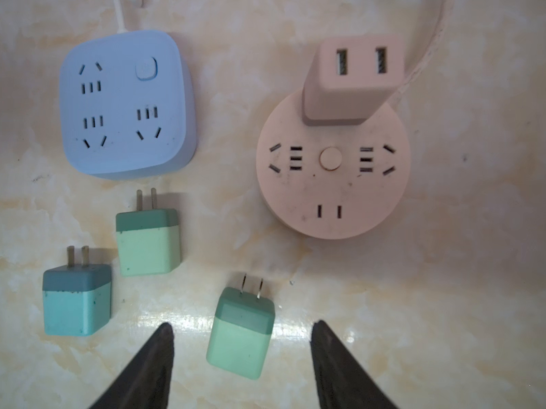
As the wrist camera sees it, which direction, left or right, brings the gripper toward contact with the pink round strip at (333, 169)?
Right
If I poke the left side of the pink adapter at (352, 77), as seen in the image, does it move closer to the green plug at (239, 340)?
No
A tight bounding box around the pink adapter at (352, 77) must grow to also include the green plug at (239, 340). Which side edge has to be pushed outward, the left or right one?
Left
